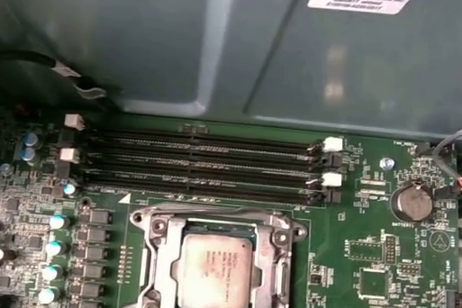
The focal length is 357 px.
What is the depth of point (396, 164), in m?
0.22
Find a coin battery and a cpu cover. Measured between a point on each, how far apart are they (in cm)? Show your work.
Coin battery: at (410, 201), depth ≈ 20.6 cm
Cpu cover: at (154, 271), depth ≈ 20.0 cm
Gap in the image plane ≈ 15.4 cm
Depth gap = 20.6 − 20.0 = 0.6 cm
Straight-line distance = √(gap in the image plane² + depth gap²) = √(15.4² + 0.6²) = 15.4 cm
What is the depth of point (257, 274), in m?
0.20
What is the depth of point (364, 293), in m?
0.20
